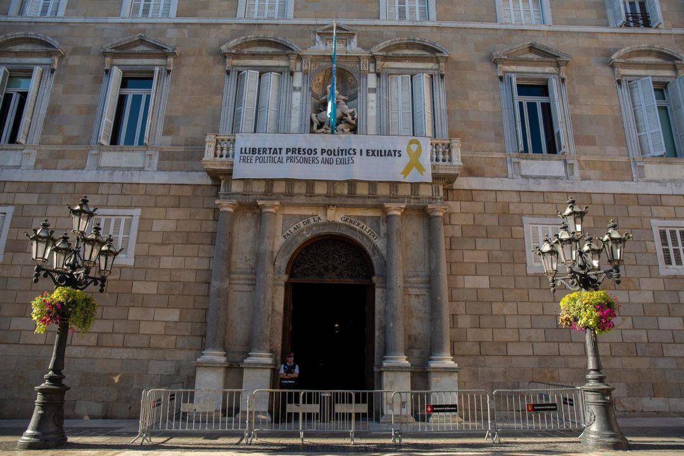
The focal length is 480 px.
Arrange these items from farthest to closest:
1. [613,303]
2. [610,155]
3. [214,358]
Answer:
[610,155]
[214,358]
[613,303]

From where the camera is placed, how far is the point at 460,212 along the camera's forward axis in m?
14.7

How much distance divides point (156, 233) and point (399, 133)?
813cm

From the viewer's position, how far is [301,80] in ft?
52.6

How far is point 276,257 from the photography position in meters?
13.8

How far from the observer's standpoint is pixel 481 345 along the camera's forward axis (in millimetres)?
13625

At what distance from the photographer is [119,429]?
11227 millimetres

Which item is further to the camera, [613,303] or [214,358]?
[214,358]

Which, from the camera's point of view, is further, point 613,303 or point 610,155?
point 610,155

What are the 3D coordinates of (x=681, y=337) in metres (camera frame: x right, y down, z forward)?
(9.71, 3.13, 13.84)

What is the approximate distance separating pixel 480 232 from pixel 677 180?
664 cm

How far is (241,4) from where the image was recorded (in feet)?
56.3

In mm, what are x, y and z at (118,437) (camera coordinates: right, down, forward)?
(-4701, 4408, 10172)

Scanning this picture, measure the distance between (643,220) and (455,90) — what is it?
7073 millimetres

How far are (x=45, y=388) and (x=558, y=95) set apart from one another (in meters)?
16.4

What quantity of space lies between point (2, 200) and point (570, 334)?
688 inches

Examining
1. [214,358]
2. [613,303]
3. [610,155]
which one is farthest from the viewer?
[610,155]

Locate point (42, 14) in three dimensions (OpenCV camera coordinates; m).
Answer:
(-10.67, -7.61, 17.19)

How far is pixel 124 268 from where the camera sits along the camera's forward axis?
14.2 meters

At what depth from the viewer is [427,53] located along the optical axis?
16.3 meters

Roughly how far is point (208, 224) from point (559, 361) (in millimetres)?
10856

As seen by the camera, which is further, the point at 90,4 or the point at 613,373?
the point at 90,4

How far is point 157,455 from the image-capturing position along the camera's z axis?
8555 mm
